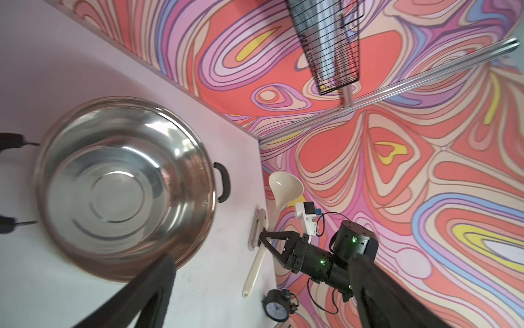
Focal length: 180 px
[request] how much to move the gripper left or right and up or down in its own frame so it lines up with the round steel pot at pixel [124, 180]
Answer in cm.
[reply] left: 26.8, down: 10.3
